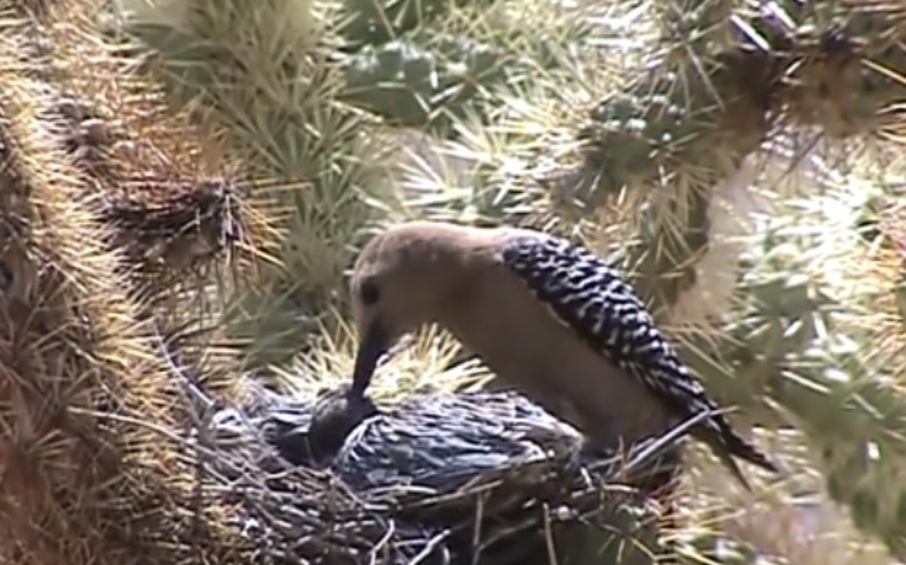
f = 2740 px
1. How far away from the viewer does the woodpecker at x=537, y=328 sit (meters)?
Approx. 1.084 meters.
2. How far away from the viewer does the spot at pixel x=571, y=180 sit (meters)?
Approx. 1.146 meters.
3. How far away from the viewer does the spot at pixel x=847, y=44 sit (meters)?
Approx. 1.024 meters.
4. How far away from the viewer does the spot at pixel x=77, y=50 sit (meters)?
Approx. 0.998 meters.
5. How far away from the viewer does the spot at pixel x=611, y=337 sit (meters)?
Approx. 1.069 meters.
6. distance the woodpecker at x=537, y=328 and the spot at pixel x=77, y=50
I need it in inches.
Approx. 8.5 inches.
